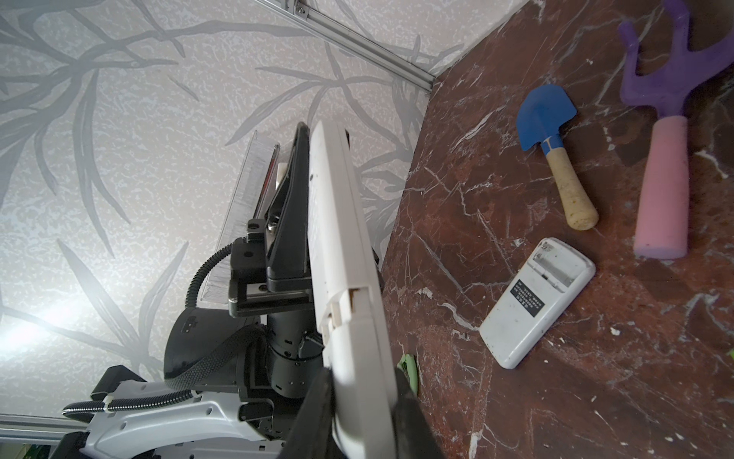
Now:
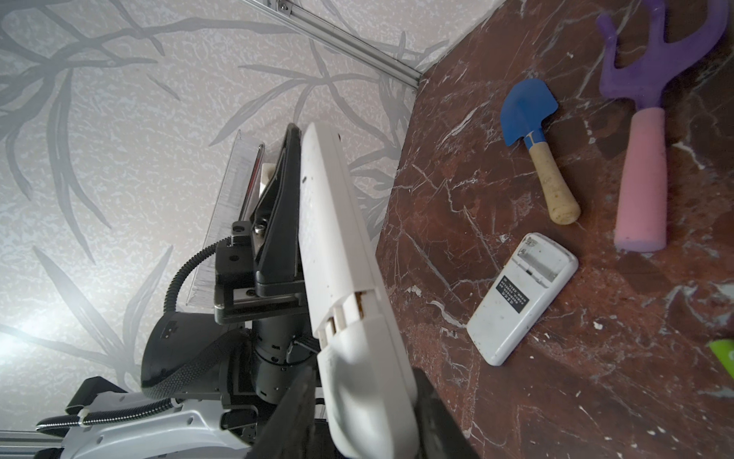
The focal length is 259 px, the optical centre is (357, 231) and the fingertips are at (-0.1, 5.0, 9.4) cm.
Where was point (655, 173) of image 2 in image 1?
[676, 181]
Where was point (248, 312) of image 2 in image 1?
[260, 307]
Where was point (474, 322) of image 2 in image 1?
[487, 325]
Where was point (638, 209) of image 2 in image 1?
[658, 216]
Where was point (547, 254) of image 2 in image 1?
[563, 259]
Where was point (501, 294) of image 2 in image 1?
[515, 298]
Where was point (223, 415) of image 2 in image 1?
[240, 407]
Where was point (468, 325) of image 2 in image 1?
[481, 328]
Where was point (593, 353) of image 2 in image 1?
[610, 358]
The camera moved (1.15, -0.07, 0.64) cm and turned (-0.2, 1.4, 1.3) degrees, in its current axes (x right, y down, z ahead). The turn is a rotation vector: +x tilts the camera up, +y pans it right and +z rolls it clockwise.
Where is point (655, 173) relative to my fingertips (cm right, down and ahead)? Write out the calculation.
In image 1: (676, 181)
Lens distortion: small
Without the rotation = (676, 181) rotated by (0.2, -1.4, -1.3) degrees = (660, 175)
Parallax in x = 660 - 655 = 5 px, too small to triangulate
Depth by eye ≈ 18.7 cm
Right of the camera ≈ 21.5 cm
Down from the camera ≈ -3.9 cm
From the fingertips = (right, down, depth) - fingertips = (21.5, -3.9, 18.7) - (-0.1, 5.0, 9.4) = (21.6, -8.9, 9.3) cm
If I closed now, would that point be between the fingertips? no
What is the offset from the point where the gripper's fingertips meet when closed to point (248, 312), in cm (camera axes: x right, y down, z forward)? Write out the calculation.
In image 1: (260, 307)
Lens distortion: small
Without the rotation = (260, 307) rotated by (0.2, -1.4, -1.3) degrees = (255, 309)
Parallax in x = 255 - 248 = 7 px, too small to triangulate
Depth by eye ≈ 15.2 cm
Right of the camera ≈ -6.4 cm
Down from the camera ≈ 4.5 cm
From the fingertips = (right, down, depth) - fingertips = (-6.4, 4.5, 15.2) - (-0.1, 5.0, 9.4) = (-6.3, -0.5, 5.8) cm
If I closed now, would that point be between the fingertips? no
